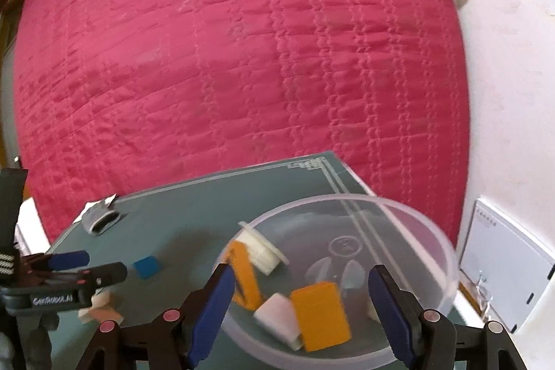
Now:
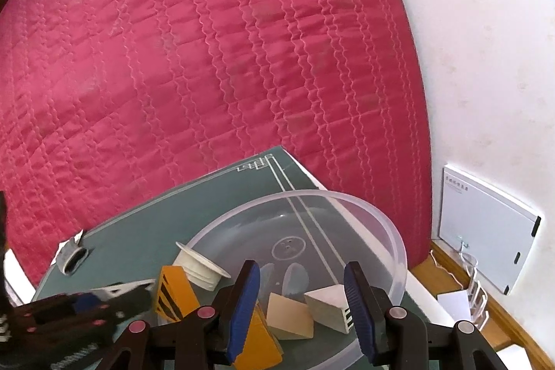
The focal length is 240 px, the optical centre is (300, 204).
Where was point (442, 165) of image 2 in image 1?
[475, 198]
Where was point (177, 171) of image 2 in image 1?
[225, 156]
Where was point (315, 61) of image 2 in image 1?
[377, 76]
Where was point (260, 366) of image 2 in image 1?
[328, 347]
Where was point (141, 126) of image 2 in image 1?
[197, 106]
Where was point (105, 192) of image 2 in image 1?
[146, 163]
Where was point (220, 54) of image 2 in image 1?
[288, 52]
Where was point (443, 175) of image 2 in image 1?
[474, 207]
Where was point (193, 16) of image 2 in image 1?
[266, 10]
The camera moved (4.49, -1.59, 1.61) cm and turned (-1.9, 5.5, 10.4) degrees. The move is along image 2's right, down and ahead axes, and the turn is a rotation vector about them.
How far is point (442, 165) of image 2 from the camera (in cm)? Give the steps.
Same point in image 1: (475, 198)
Lens distortion: too large to triangulate
Depth ~ 72.6 cm
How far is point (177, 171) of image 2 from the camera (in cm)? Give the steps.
Same point in image 1: (225, 156)
Lens distortion: too large to triangulate
Depth ~ 53.9 cm
